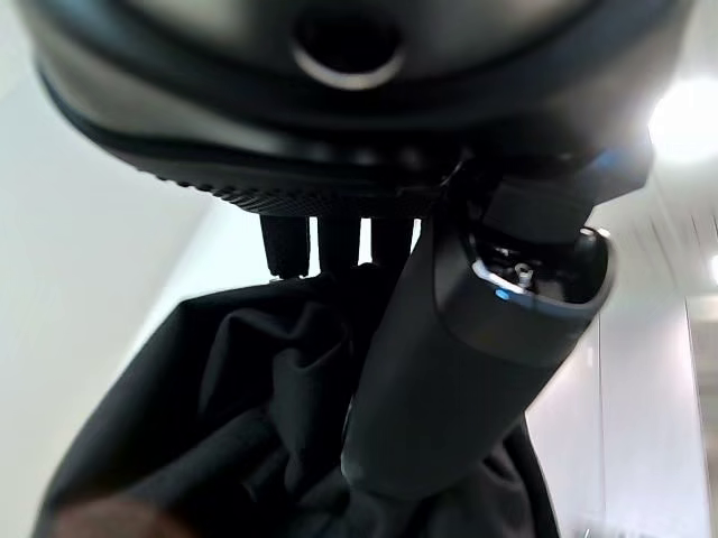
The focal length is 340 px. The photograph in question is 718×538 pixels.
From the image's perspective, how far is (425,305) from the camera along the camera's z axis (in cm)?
6.1

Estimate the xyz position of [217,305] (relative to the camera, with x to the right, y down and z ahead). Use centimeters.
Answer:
(-4.8, 0.7, 10.4)

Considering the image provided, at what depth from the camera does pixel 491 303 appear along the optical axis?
5.5cm

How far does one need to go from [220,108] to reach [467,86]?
3.5 centimetres

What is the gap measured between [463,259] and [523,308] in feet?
0.041

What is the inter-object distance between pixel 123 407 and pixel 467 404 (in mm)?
89

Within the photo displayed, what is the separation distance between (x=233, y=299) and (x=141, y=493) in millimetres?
53

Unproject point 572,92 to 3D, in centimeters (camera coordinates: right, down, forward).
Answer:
(2.6, -2.5, 4.5)

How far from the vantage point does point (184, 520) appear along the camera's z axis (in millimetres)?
82

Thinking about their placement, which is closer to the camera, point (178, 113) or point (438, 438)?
point (178, 113)

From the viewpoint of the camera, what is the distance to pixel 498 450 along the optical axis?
0.086 m

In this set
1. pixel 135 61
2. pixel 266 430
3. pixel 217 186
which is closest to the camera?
pixel 135 61

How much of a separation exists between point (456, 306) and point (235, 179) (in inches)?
1.83

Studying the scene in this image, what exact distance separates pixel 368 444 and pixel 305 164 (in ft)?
0.203

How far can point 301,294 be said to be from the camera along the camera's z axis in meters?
0.103

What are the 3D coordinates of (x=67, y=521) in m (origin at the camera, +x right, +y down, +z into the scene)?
(-0.074, 0.057, 0.080)

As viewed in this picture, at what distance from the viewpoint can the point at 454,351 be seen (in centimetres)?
6.2

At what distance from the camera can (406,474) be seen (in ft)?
0.264

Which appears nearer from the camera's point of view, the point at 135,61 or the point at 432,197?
the point at 135,61

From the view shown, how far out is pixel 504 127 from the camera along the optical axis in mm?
50

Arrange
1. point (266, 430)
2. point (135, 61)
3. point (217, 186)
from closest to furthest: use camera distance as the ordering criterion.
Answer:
point (135, 61), point (217, 186), point (266, 430)

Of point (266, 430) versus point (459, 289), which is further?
point (266, 430)

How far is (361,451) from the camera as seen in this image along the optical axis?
8.0 centimetres
